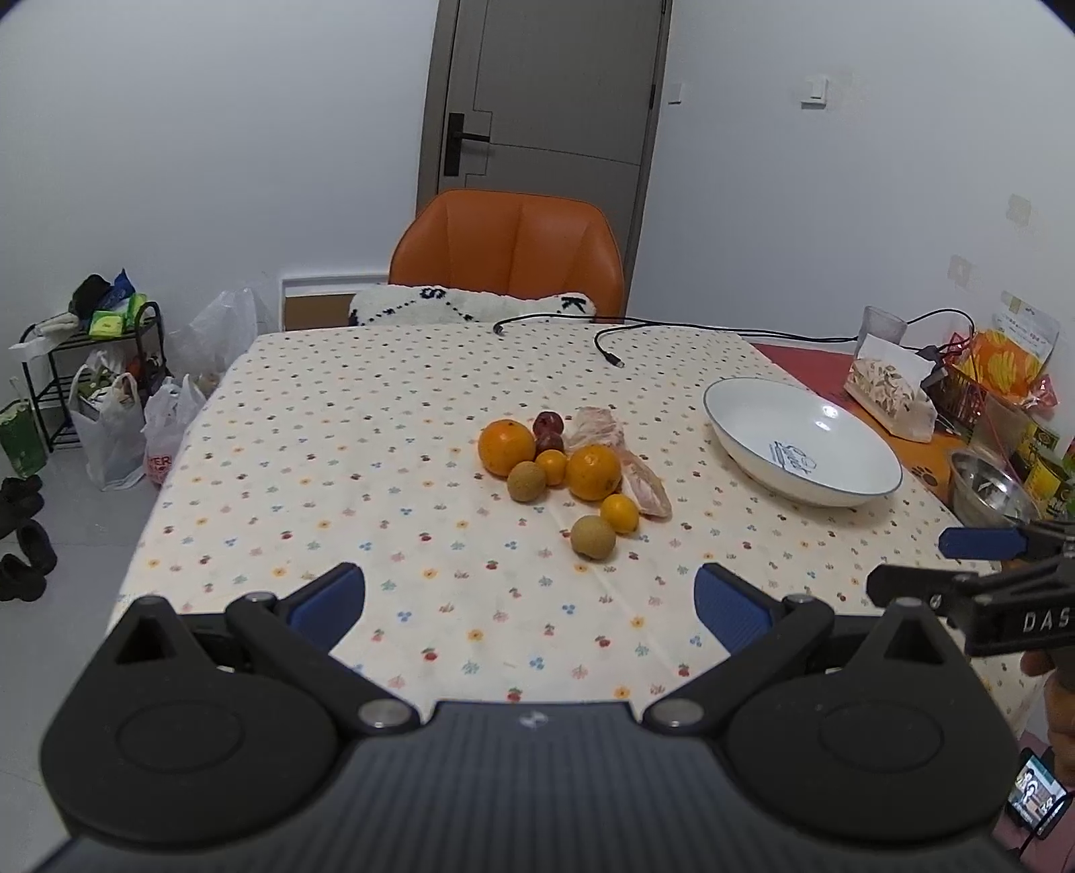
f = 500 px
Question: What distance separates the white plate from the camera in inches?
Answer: 17.6 inches.

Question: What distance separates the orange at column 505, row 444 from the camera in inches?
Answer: 13.8 inches.

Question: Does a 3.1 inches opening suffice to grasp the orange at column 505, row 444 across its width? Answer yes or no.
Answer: Yes.

